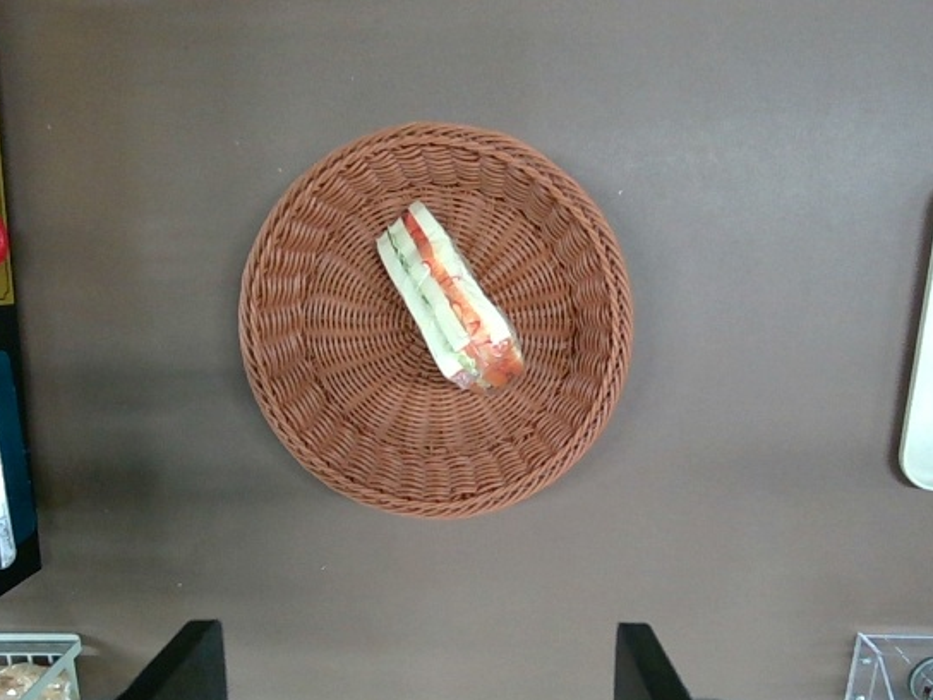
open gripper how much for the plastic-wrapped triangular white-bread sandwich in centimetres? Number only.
4.7
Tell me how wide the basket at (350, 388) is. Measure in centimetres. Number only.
29.2
